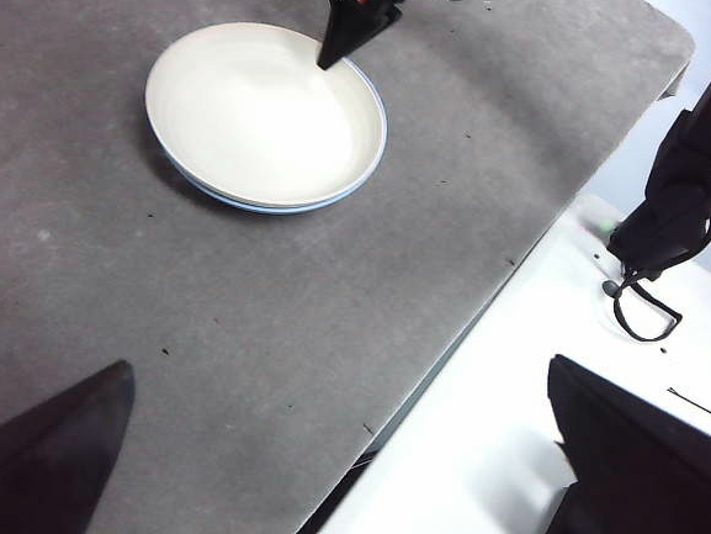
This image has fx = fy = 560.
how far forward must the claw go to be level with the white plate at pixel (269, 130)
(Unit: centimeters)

43.0 centimeters

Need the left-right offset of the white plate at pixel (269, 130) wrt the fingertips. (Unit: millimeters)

Left: 71 millimeters

